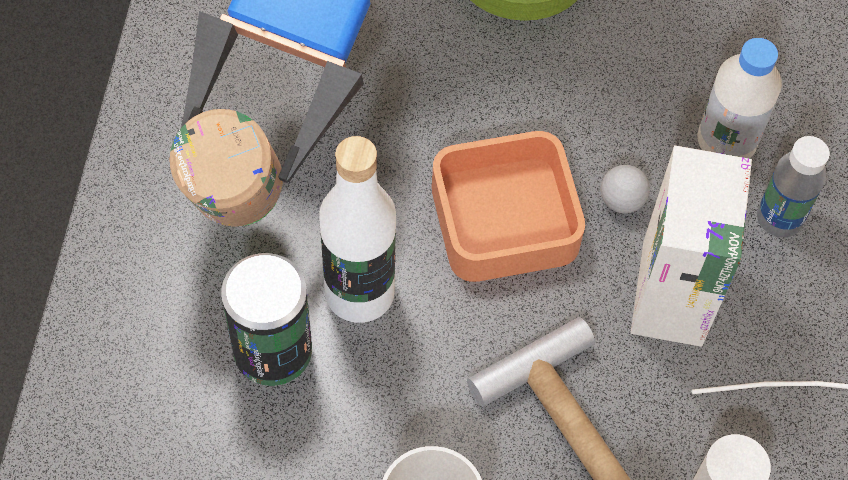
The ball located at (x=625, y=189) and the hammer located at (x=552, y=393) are 20 cm apart.
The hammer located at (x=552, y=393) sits 129 cm from the camera.
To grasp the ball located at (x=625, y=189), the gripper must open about 4 cm.
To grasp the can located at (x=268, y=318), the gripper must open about 6 cm.
